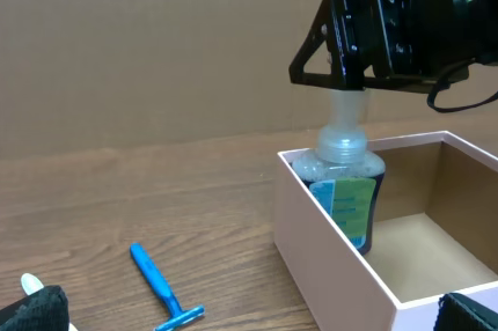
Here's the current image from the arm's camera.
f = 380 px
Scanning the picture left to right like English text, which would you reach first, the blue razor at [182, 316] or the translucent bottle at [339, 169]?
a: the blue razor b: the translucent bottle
a: the blue razor
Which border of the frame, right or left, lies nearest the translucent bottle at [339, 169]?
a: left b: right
b: right
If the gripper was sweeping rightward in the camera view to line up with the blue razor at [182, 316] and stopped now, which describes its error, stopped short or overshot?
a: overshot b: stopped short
a: overshot
